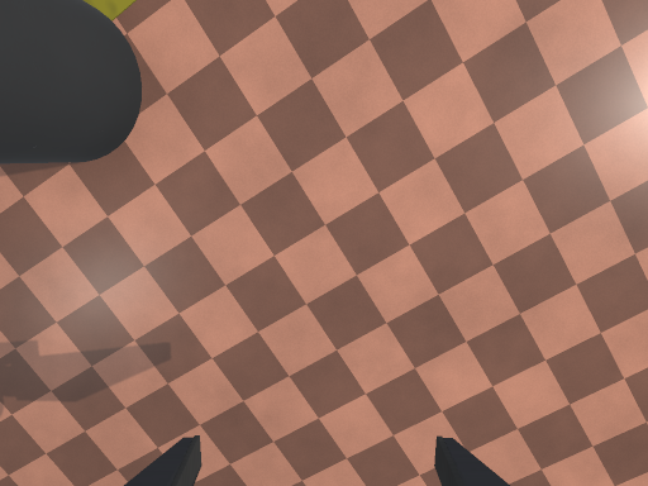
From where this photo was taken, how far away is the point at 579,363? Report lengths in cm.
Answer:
around 22 cm
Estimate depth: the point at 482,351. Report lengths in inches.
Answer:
around 9 in
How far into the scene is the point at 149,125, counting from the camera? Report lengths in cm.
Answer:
around 20 cm
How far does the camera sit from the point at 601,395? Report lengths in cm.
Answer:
around 22 cm
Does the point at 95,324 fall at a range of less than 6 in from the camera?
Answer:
no
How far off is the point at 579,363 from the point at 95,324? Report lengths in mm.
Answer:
around 286 mm
